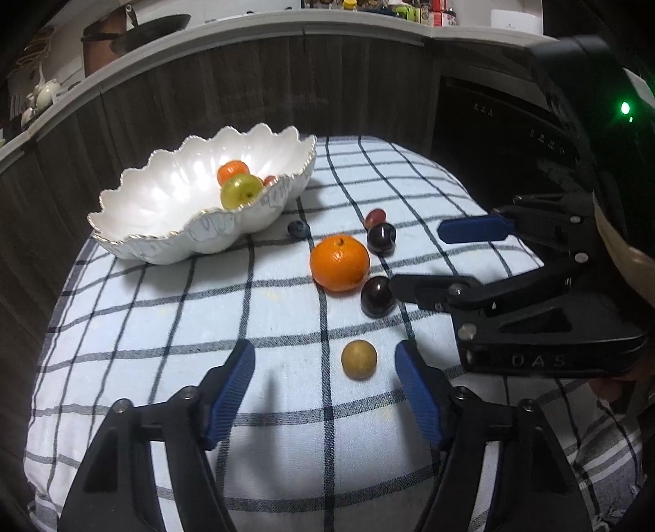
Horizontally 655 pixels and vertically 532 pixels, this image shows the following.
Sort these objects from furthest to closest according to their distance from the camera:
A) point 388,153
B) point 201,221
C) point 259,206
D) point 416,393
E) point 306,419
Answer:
1. point 388,153
2. point 259,206
3. point 201,221
4. point 306,419
5. point 416,393

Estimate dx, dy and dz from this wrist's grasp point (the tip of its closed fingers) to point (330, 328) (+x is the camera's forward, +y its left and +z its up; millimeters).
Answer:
(42, -4, 0)

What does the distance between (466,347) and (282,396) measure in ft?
0.360

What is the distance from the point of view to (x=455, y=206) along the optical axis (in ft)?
0.878

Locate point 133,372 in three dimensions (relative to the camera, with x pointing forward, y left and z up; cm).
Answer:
(14.2, 14.7, -7.2)

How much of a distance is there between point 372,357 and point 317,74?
2.278 feet

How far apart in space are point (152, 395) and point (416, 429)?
0.174m

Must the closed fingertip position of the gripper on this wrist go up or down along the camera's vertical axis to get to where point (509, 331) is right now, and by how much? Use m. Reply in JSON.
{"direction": "up", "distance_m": 0.017}

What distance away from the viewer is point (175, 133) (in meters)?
0.524

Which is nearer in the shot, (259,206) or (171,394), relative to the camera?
(171,394)

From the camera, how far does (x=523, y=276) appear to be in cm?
7.6

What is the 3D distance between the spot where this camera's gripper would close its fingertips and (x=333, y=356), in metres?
0.031

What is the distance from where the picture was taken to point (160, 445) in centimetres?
10.8

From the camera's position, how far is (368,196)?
29.0cm

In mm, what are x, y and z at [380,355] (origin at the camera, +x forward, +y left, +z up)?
(155, -36, -50)

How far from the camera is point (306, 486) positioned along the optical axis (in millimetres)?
101

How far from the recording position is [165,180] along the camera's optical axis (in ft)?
0.997

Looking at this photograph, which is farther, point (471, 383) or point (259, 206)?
point (259, 206)

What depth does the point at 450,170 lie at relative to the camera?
2.108ft

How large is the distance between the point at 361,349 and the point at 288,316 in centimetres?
6.4

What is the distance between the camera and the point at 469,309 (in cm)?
8.7

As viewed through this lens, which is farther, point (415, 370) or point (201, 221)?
point (201, 221)

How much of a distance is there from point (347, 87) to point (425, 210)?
0.535m

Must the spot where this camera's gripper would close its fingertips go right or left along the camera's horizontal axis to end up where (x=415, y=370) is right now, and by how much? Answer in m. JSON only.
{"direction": "right", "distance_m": 0.035}

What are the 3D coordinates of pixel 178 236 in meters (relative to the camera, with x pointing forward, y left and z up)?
(0.161, 0.107, 0.031)

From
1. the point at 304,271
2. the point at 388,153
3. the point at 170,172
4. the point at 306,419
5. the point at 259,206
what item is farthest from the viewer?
the point at 388,153

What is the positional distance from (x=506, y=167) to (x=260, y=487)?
0.675 m
